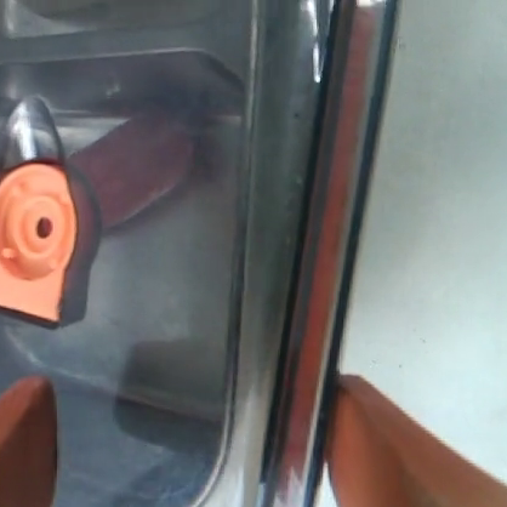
Operator: Give the along-axis distance from the fingertip plane to the lid at 163,320. Say it as you would aloud.
Robot: Nine centimetres.
Operator: Which way, and how far, should the hand shift sideways to be centered on the lid at 163,320? Say it as you would aloud.
Robot: Left one centimetre.
